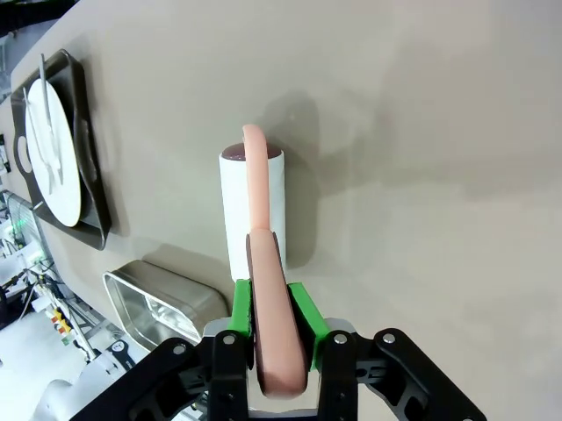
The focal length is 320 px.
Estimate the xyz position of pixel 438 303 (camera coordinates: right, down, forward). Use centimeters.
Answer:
(11.7, 6.5, 21.2)

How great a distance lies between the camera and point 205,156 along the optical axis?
0.272m

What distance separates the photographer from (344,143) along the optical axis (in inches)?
8.06

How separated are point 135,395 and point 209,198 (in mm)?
226

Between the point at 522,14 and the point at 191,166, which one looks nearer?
the point at 522,14

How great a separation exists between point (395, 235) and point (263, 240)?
0.097m

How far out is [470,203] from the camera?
0.576ft

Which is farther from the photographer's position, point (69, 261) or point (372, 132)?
point (69, 261)

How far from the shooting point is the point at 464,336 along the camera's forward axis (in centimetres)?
21.0

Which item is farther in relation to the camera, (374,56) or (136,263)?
(136,263)

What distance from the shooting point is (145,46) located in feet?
0.851

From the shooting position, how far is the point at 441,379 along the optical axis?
81mm

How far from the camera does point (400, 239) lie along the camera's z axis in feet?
0.691

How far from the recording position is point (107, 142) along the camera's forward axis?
34.9cm

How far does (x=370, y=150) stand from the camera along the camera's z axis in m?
0.198

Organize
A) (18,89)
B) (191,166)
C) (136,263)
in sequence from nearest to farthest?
(191,166) → (136,263) → (18,89)

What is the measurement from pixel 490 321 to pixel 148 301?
0.426 metres

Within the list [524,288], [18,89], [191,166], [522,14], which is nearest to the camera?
[522,14]

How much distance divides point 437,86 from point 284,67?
0.103m

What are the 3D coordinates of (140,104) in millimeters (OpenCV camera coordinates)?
(-145, -114, 292)

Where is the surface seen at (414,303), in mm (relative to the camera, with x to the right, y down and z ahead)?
(101, 67, 223)

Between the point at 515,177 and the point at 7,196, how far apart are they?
9.143 feet

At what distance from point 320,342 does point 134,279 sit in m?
0.305
